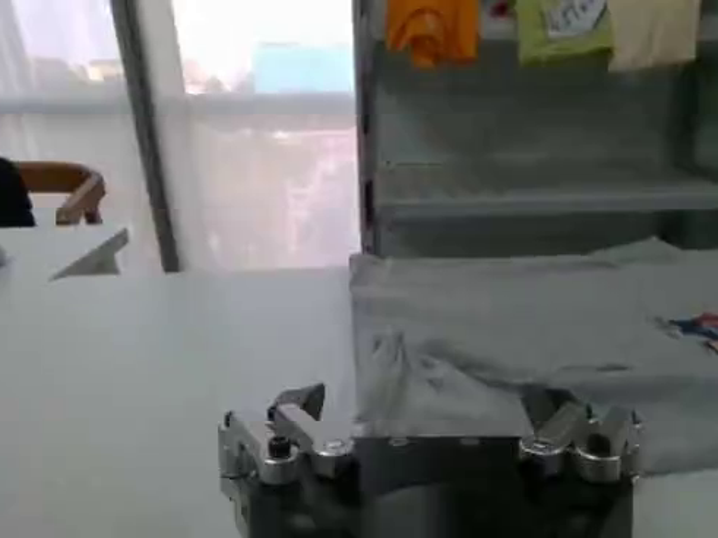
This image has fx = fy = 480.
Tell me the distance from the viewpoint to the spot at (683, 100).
The depth of the spot at (683, 100) is 51.8 inches.
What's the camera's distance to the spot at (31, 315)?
The estimated depth of the spot at (31, 315) from the camera is 18.1 inches.
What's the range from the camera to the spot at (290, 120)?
Measured from the camera, the spot at (290, 120) is 62.3 inches away.
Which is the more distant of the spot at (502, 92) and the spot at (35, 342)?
In this photo, of the spot at (502, 92) and the spot at (35, 342), the more distant one is the spot at (502, 92).
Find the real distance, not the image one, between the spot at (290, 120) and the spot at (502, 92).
The Euclidean distance from the spot at (290, 120) to the spot at (502, 92) measures 26.4 inches.
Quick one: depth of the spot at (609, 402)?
The image puts the spot at (609, 402) at a depth of 11.9 inches.
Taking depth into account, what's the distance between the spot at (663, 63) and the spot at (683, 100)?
Taking depth into account, the spot at (663, 63) and the spot at (683, 100) are 18.3 inches apart.
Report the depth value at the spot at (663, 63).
Measured from the camera, the spot at (663, 63) is 37.9 inches away.
